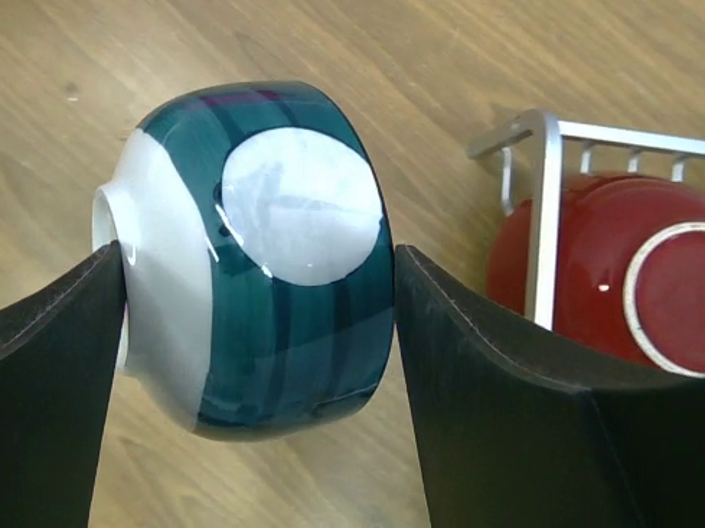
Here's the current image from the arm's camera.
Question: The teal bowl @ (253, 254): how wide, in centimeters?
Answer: Maybe 6.9 centimeters.

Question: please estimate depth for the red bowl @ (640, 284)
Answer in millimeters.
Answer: Roughly 211 millimeters.

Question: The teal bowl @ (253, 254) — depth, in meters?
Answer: About 0.132 meters from the camera.

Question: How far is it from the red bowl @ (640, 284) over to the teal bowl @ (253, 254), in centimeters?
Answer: approx 16.4 centimeters

